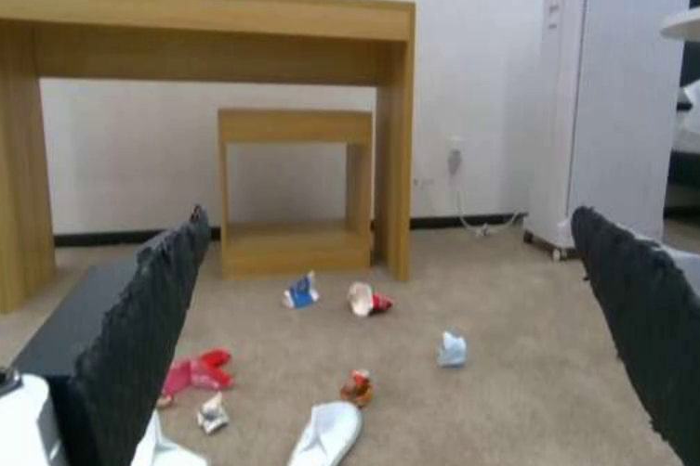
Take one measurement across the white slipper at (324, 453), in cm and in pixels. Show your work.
Physical size ≈ 8.9 cm
Edges: (297, 441), (339, 461)
Apparent size = sqrt((339 - 297)^2 + (461 - 441)^2) = 47 px
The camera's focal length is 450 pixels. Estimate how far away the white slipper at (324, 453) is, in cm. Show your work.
Distance = focal length * physical size / apparent size = 450 * 8.9 / 47 = 85.2 cm
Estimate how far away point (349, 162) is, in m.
2.07
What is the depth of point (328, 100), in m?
2.19
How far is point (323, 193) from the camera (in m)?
2.22
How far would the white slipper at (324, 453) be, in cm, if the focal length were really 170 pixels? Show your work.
Distance = focal length * physical size / apparent size = 170 * 8.9 / 47 = 32.2 cm
